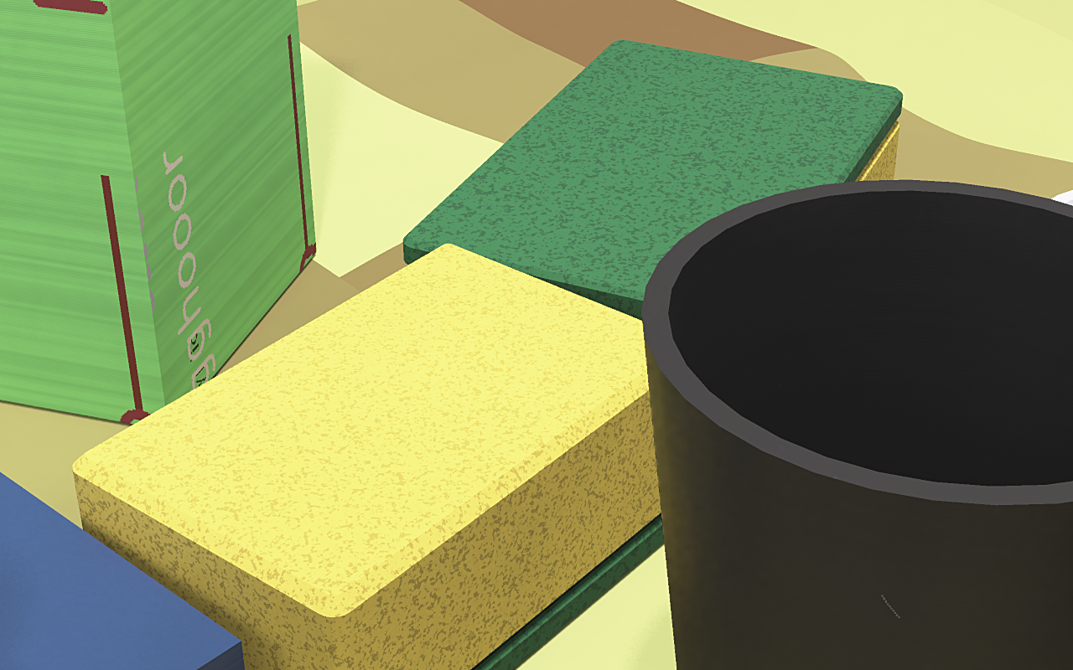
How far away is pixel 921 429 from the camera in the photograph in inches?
9.54

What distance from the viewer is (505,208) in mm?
348

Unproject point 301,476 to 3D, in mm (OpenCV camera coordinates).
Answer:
(-35, 21, 270)

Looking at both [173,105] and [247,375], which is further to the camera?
[173,105]

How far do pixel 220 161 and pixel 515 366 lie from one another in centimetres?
8.7

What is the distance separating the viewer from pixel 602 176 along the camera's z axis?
14.14 inches

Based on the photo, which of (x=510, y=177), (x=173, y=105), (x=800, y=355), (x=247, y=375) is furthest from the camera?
(x=510, y=177)

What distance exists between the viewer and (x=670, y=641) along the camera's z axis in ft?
0.96

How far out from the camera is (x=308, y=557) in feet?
0.83

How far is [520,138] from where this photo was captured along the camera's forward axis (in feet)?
1.23

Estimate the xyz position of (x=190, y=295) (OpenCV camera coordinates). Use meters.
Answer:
(-0.065, -0.008, 0.344)

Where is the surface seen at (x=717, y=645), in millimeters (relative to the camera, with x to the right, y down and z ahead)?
(21, 35, 206)

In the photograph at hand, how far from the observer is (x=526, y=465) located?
0.27 m

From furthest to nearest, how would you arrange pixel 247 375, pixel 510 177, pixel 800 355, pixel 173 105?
pixel 510 177 > pixel 173 105 > pixel 247 375 > pixel 800 355

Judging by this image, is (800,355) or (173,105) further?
(173,105)

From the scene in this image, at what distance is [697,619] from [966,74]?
308mm

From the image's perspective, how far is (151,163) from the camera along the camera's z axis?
0.32m

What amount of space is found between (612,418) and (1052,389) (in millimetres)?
77

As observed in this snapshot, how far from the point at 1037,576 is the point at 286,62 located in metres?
0.23

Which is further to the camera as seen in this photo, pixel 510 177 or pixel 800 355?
pixel 510 177

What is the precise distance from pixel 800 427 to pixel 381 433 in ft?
0.23

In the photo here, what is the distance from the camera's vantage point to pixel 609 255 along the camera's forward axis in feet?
1.09

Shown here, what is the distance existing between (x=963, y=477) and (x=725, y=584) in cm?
5.9
